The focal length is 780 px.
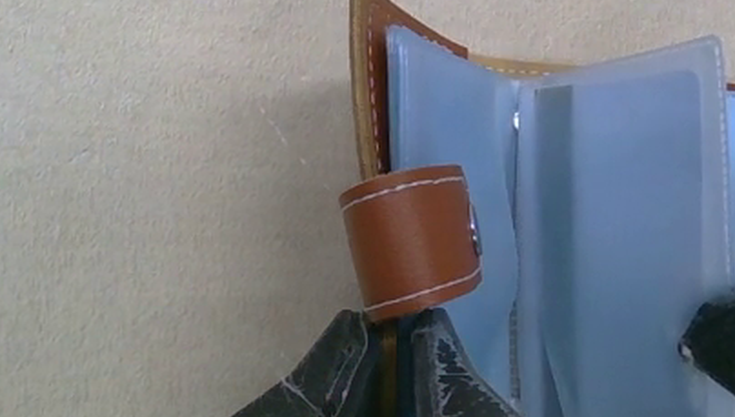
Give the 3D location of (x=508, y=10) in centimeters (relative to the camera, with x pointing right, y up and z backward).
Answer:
(3.6, 5.1, -19.8)

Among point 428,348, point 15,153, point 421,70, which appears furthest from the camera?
point 15,153

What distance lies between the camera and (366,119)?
0.137 m

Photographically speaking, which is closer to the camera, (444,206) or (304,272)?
(444,206)

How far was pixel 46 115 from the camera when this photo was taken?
0.562ft

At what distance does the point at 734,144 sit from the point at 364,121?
11.1 cm

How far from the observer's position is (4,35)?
0.169m

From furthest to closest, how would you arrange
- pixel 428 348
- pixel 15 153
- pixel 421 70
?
pixel 15 153, pixel 421 70, pixel 428 348

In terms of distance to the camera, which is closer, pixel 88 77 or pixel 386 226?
pixel 386 226

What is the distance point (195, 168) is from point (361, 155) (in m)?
0.056

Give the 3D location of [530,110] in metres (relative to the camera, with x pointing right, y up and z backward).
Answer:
(0.039, 0.023, -0.182)

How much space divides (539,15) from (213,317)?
0.111 m

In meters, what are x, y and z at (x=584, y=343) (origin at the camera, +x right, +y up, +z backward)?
(0.051, -0.031, -0.179)

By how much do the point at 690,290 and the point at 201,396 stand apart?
110mm

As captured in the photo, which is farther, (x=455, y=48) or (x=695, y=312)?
(x=455, y=48)

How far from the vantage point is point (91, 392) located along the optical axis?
175 mm

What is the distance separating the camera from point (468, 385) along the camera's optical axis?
101 millimetres

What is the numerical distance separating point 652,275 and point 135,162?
0.379 feet

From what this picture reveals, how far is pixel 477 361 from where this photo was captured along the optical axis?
0.162 m

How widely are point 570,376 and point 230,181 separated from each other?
3.60 inches

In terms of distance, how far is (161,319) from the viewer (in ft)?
0.584

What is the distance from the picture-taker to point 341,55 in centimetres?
18.7

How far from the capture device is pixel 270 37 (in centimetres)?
18.3
